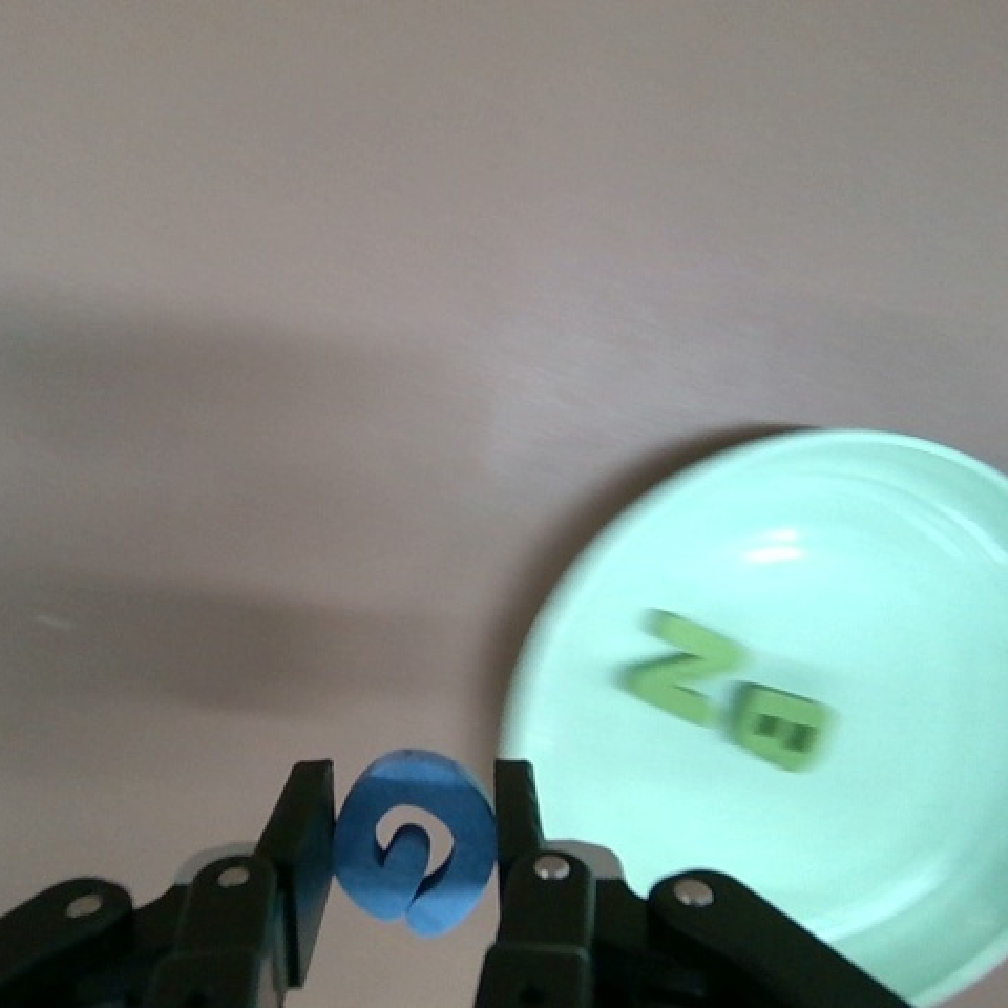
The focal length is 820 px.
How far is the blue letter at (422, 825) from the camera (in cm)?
15.3
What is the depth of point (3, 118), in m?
0.22
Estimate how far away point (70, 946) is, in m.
0.10
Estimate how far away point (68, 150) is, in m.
0.23
